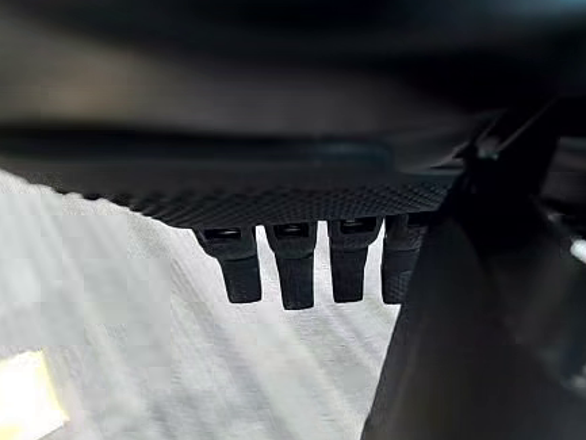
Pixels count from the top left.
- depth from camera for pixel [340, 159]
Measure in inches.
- About 2.6 in
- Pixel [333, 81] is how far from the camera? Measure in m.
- About 0.056 m
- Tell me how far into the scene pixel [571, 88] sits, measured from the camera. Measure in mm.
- About 51 mm
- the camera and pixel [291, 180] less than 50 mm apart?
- Nope
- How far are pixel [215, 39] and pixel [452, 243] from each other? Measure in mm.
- About 45 mm
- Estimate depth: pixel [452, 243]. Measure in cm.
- About 6.5 cm
